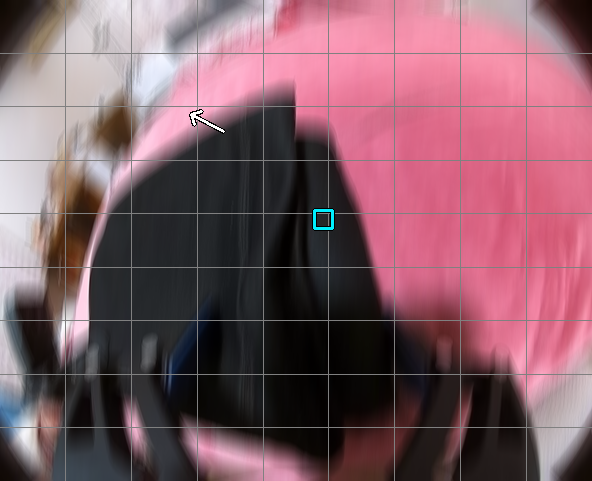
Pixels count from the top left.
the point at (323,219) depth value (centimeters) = 11.9
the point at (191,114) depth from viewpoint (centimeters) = 38.7
